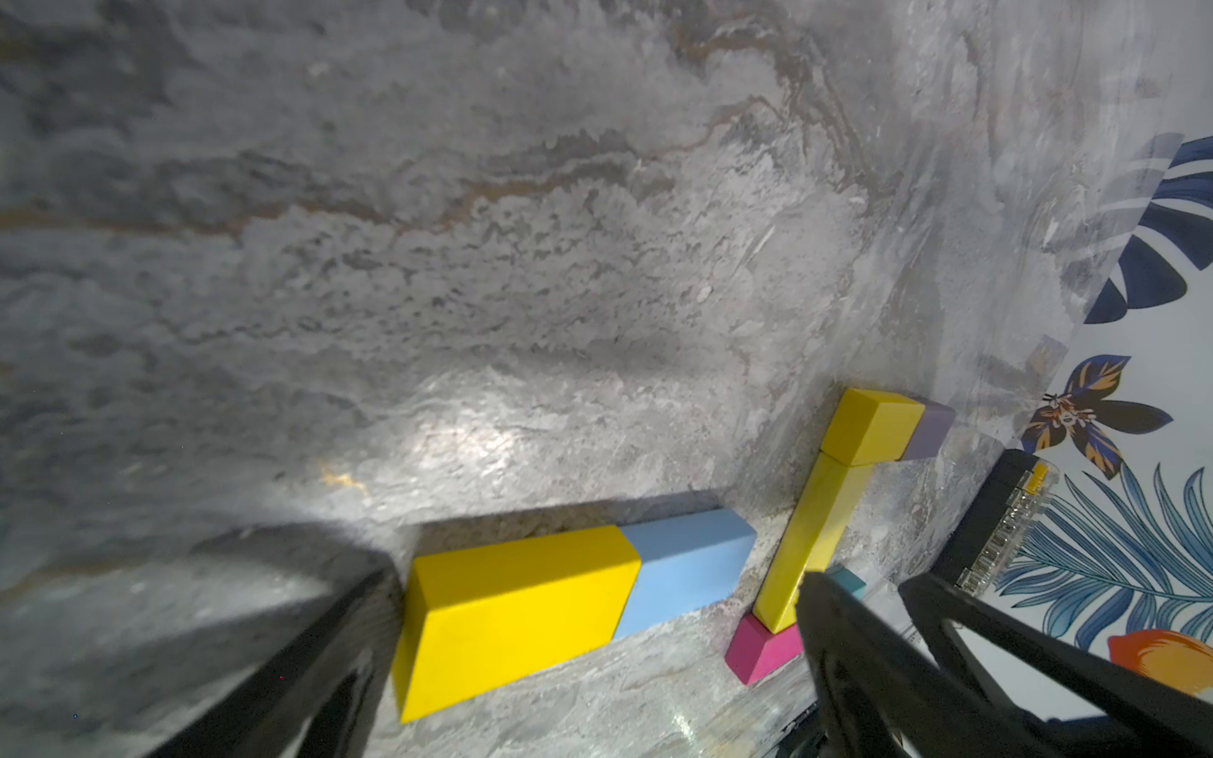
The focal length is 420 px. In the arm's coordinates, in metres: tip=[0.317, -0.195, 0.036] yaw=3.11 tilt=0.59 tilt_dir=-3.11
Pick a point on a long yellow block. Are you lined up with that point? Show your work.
Long yellow block: at (512, 606)
Going straight down, the gripper lands at: (552, 533)
Gap right in the image ≈ -0.016 m
Gap up in the image ≈ -0.005 m
Image right, in the arm's axes = (cos(yaw), sin(yaw)) = (cos(3.11), sin(3.11)) = (-1.000, 0.032)
Image up, in the arm's axes = (-sin(yaw), cos(yaw)) = (-0.032, -1.000)
Move = gap right × image right + gap up × image up = -0.016 × (-1.000, 0.032) + (-0.005) × (-0.032, -1.000) = (0.016, 0.004) m
Target = tip + move = (0.317, -0.195) + (0.016, 0.004) = (0.333, -0.191) m
Distance to move = √(0.016² + 0.004²) = 0.016 m
Lined up (within 0.02 m)? 0.016 < 0.02, so yes
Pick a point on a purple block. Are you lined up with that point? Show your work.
Purple block: at (937, 419)
Going straight down, the gripper lands at: (552, 533)
Gap right in the image ≈ 0.232 m
Gap up in the image ≈ -0.044 m (measured parallel to the ground, though from here the point appears above the landing spot)
Image right, in the arm's axes = (cos(yaw), sin(yaw)) = (cos(3.11), sin(3.11)) = (-1.000, 0.032)
Image up, in the arm's axes = (-sin(yaw), cos(yaw)) = (-0.032, -1.000)
Move = gap right × image right + gap up × image up = 0.232 × (-1.000, 0.032) + (-0.044) × (-0.032, -1.000) = (-0.231, 0.051) m
Target = tip + move = (0.317, -0.195) + (-0.231, 0.051) = (0.086, -0.144) m
Distance to move = √((-0.231)² + 0.051²) = 0.237 m
Lined up (within 0.02 m)? 0.237 ≥ 0.02, so no
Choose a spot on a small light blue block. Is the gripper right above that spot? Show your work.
Small light blue block: at (692, 548)
Going straight down, the gripper lands at: (552, 533)
Gap right in the image ≈ 0.045 m
Gap up in the image ≈ -0.024 m
Image right, in the arm's axes = (cos(yaw), sin(yaw)) = (cos(3.11), sin(3.11)) = (-1.000, 0.032)
Image up, in the arm's axes = (-sin(yaw), cos(yaw)) = (-0.032, -1.000)
Move = gap right × image right + gap up × image up = 0.045 × (-1.000, 0.032) + (-0.024) × (-0.032, -1.000) = (-0.044, 0.025) m
Target = tip + move = (0.317, -0.195) + (-0.044, 0.025) = (0.273, -0.170) m
Distance to move = √((-0.044)² + 0.025²) = 0.051 m
Lined up (within 0.02 m)? 0.051 ≥ 0.02, so no
